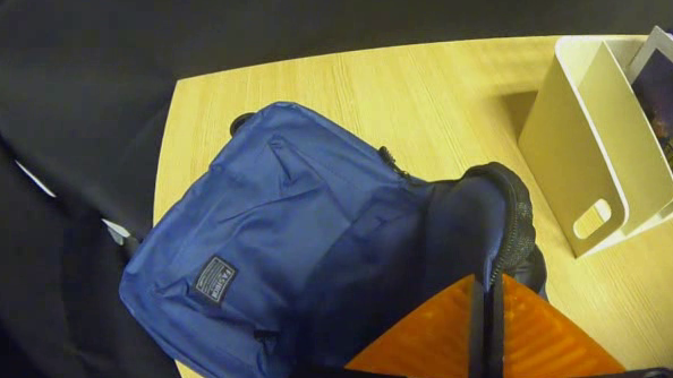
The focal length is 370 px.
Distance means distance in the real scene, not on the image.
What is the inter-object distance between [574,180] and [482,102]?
0.224m

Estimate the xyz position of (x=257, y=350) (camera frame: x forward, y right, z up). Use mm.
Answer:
(308, -88, -169)

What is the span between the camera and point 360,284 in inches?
13.06

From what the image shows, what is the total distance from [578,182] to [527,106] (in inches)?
8.37

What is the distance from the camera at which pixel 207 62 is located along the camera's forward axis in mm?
552

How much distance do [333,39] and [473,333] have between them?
550 millimetres

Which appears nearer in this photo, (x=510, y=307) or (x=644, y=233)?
(x=510, y=307)

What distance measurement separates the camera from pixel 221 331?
0.307 metres

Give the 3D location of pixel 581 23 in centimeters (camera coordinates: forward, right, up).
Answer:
(53.3, 47.6, 38.4)

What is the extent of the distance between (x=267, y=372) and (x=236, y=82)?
49.3 cm

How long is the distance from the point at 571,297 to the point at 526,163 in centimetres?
22.8

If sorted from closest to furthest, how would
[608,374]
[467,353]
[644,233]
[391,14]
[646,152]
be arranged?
[608,374]
[467,353]
[646,152]
[644,233]
[391,14]

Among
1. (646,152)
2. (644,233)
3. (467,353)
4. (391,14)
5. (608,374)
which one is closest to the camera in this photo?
(608,374)

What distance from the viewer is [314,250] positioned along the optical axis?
0.351m

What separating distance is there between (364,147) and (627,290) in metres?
0.397

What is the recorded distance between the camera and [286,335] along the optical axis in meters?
0.319

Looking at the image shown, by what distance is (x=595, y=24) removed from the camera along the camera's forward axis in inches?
21.06

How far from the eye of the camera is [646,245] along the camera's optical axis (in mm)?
365

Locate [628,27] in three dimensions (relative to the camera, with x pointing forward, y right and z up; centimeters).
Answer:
(54.1, 63.6, 41.4)

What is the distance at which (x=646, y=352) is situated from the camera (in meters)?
0.301

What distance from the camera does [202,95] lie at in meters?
0.586

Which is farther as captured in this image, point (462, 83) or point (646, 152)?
point (462, 83)

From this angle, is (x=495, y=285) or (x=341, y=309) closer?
(x=495, y=285)
